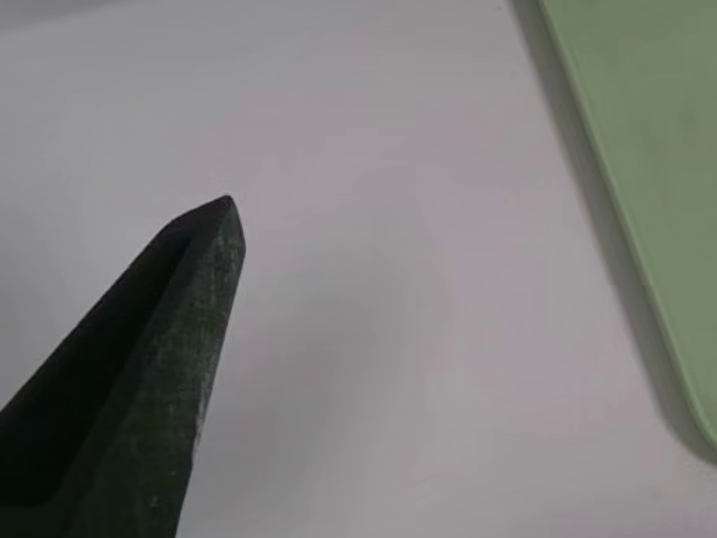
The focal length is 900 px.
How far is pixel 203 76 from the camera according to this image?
0.312 meters

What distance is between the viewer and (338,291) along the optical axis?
0.291 metres

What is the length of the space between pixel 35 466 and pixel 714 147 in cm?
25.4

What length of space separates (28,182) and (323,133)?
0.096 meters

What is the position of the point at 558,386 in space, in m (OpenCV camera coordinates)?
(0.063, 0.037, 0.276)

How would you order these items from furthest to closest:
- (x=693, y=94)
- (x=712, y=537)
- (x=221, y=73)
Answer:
(x=221, y=73)
(x=693, y=94)
(x=712, y=537)

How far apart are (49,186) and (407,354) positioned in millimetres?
129

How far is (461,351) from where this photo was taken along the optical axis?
28.2 centimetres

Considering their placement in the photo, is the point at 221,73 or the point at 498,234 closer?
the point at 498,234

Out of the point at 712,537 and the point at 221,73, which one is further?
the point at 221,73

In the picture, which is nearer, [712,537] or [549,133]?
[712,537]

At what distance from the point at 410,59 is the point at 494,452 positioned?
0.133m

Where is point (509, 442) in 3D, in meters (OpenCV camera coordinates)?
(0.047, 0.053, 0.275)

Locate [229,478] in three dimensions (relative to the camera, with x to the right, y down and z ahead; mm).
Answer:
(-38, 64, 284)

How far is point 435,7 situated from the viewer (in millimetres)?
307

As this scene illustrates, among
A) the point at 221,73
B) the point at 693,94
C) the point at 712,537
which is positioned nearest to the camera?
the point at 712,537

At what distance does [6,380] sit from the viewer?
299 millimetres

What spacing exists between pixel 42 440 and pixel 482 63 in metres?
0.243

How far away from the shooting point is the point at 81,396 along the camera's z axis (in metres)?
0.089

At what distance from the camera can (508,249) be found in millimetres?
287

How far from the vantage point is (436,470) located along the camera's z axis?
276mm

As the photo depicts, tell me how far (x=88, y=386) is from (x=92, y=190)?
229 mm

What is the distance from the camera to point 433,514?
0.897 feet
